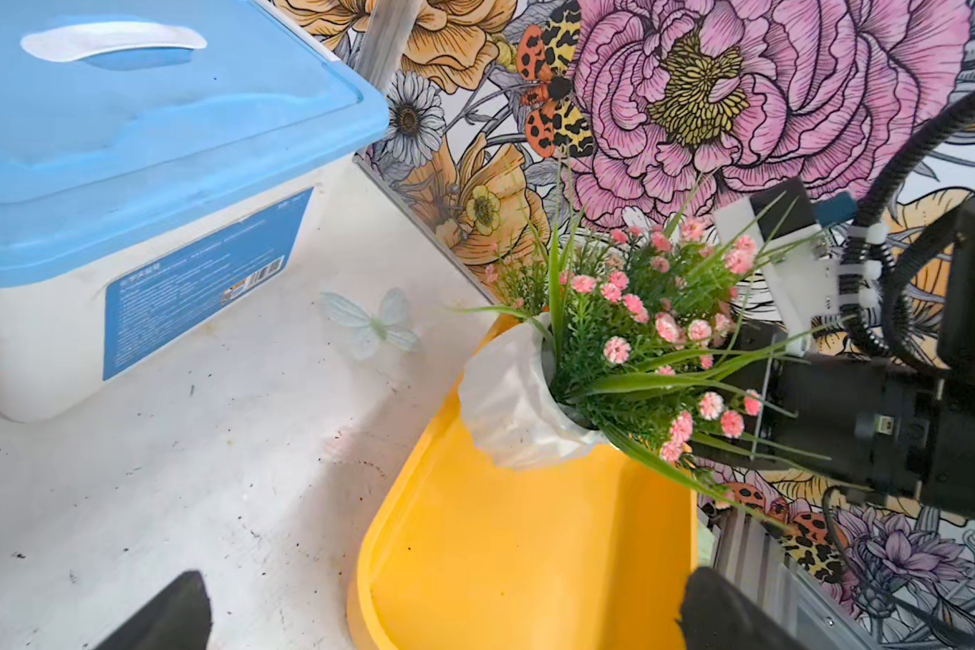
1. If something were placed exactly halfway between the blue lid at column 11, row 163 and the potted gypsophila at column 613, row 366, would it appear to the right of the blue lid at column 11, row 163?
yes
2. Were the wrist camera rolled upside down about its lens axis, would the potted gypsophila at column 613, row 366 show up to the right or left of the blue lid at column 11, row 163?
left
